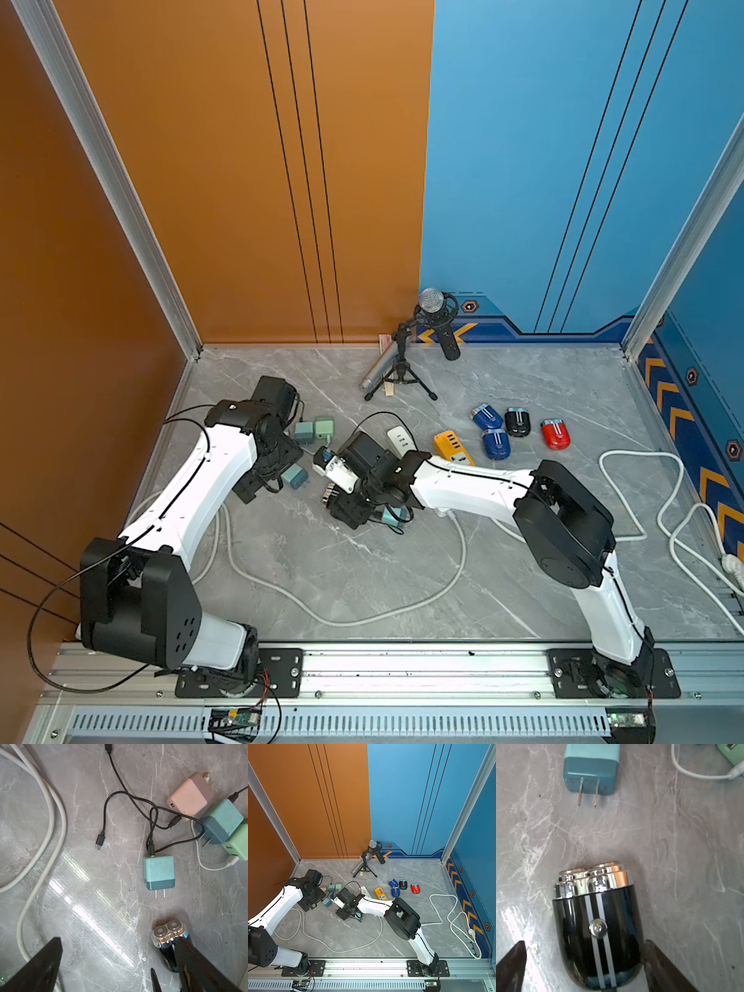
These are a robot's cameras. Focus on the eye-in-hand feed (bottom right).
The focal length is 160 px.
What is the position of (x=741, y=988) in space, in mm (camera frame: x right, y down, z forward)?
(82, 78, 142)

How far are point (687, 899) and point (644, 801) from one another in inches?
3.20

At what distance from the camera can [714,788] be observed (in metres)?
0.154

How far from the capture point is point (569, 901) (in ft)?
0.315

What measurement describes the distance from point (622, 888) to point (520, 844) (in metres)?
0.093

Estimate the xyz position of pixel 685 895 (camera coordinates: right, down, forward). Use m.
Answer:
(0.048, 0.019, 0.142)

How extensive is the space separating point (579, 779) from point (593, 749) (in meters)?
0.022

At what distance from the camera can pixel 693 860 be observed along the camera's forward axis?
14.5cm

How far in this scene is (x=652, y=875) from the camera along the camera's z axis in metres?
0.139

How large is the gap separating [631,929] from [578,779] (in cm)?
10.4

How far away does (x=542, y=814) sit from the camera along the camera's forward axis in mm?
129

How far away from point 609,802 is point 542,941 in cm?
12.0

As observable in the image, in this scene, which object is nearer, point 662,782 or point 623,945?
point 623,945

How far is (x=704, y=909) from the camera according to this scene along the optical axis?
143 mm

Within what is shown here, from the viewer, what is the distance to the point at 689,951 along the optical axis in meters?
0.139

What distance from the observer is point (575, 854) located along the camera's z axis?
0.428 ft

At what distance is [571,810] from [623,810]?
0.045 m

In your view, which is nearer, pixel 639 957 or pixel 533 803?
pixel 639 957

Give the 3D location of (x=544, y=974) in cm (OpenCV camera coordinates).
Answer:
(-5.8, 7.6, 12.0)

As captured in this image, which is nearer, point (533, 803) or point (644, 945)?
point (644, 945)

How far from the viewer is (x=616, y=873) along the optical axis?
0.104 metres
